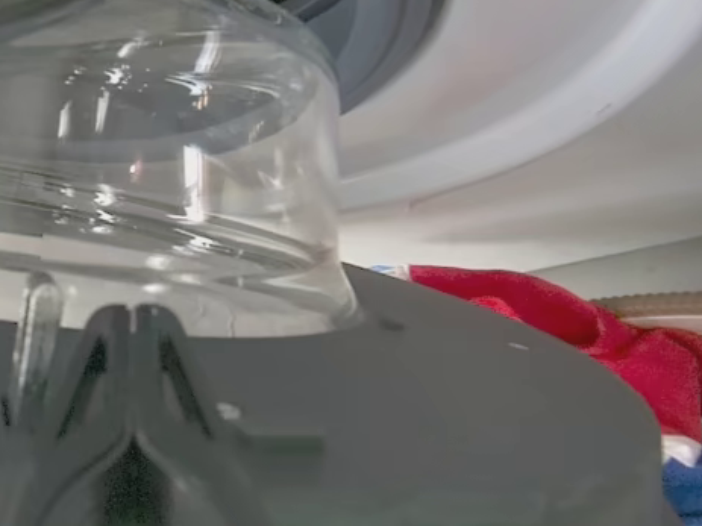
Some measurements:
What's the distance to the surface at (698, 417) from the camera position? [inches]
17.5 in
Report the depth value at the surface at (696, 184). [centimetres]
43.8 cm
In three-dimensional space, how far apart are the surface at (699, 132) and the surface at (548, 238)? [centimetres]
17.9 cm
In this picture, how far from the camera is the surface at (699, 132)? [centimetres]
36.9 cm
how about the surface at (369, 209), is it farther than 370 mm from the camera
yes
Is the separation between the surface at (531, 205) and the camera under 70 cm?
yes
